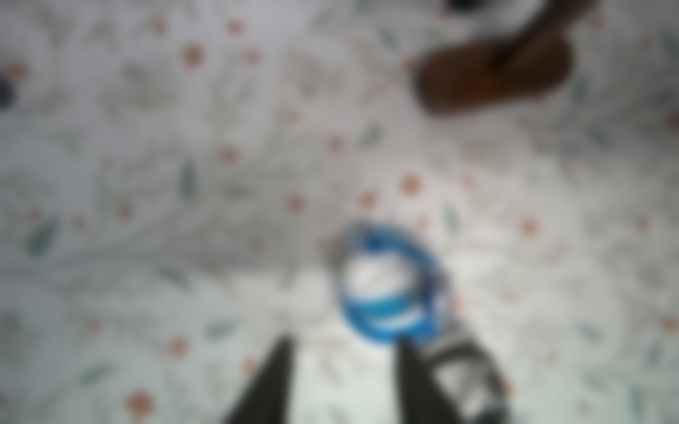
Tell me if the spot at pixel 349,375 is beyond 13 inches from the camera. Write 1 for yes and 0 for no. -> 0
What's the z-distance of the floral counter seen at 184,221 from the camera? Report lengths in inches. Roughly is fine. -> Roughly 7 inches from the viewpoint.
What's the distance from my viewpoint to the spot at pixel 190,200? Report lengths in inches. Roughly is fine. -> About 7 inches.
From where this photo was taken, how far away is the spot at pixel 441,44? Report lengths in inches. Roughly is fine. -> Roughly 8 inches from the viewpoint.
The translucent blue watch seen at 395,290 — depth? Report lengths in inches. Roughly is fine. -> 7 inches.
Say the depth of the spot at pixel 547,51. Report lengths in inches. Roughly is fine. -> Approximately 7 inches.
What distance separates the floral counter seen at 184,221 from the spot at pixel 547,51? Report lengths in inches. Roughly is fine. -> Best guess: 12 inches.
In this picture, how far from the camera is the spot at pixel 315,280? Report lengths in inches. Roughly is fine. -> Maybe 7 inches.
